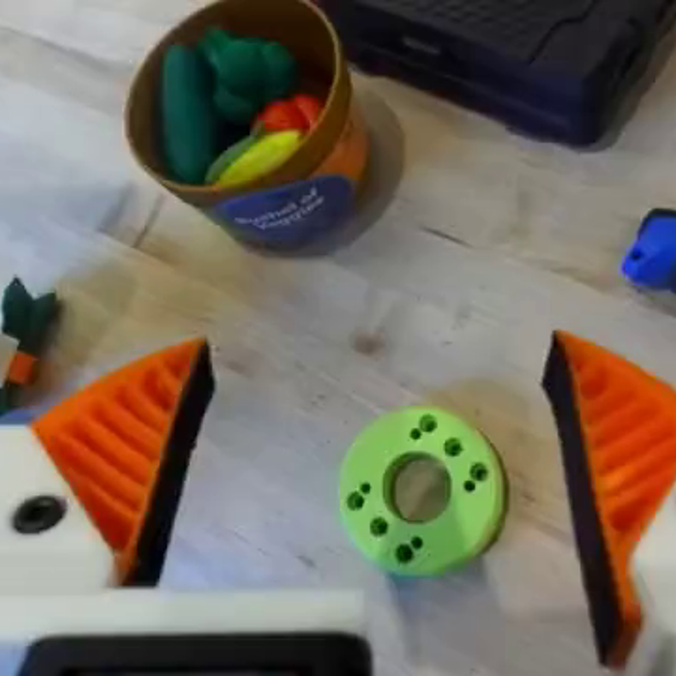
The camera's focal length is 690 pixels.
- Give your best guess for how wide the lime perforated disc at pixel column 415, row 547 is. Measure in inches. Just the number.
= 3.5
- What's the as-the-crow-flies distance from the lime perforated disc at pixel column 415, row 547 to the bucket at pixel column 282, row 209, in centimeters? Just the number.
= 20.4
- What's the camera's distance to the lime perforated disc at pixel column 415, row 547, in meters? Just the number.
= 0.359
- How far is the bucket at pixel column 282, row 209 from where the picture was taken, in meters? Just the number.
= 0.404
